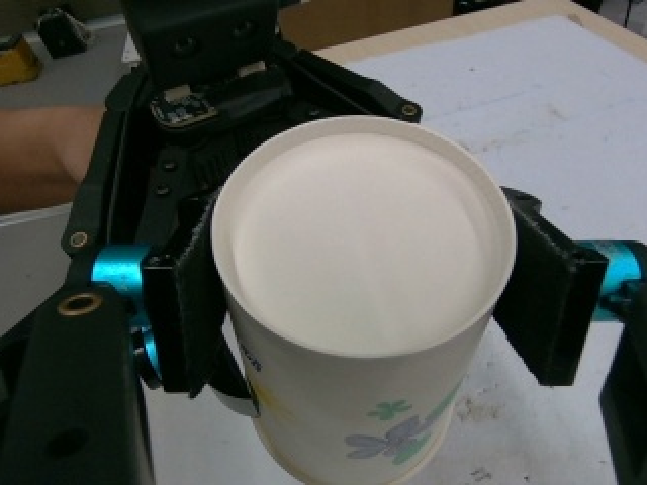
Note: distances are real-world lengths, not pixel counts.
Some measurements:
distance between the spot at pixel column 494, row 21 and the spot at pixel column 421, row 330: 574 mm
the spot at pixel column 494, row 21 depth (from camera): 534 mm
the spot at pixel column 552, row 104 observed depth: 407 mm
range to the spot at pixel column 540, row 463: 214 mm
the spot at pixel column 561, row 170 observed depth: 347 mm
the spot at pixel column 203, row 83 depth estimate: 148 mm
